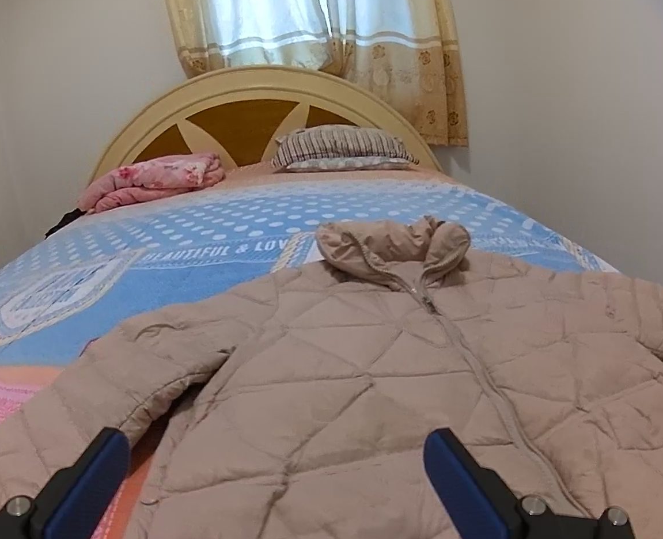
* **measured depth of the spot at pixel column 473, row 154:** 178.5 cm
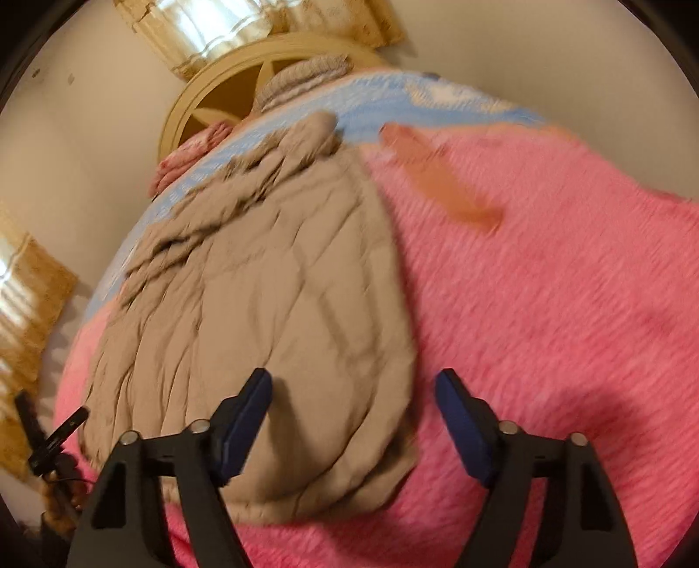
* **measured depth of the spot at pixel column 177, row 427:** 14.0 cm
